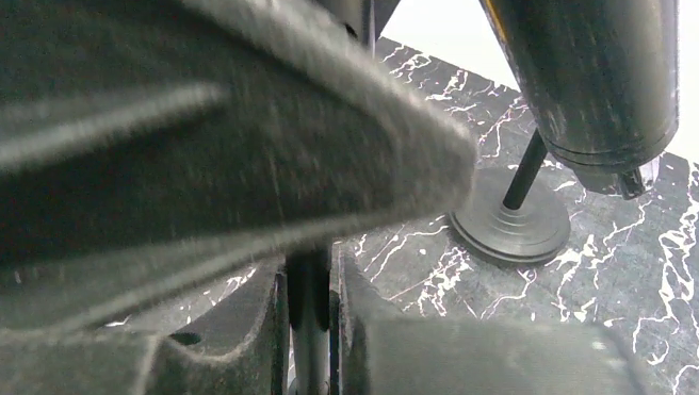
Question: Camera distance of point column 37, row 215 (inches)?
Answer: Approximately 2.0in

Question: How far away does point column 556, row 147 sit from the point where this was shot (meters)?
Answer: Approximately 0.114m

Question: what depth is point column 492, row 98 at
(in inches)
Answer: Approximately 22.3in

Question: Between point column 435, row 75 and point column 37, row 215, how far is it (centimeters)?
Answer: Approximately 58.5cm

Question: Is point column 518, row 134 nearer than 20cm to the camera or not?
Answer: No

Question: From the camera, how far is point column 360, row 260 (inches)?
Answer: Approximately 15.6in

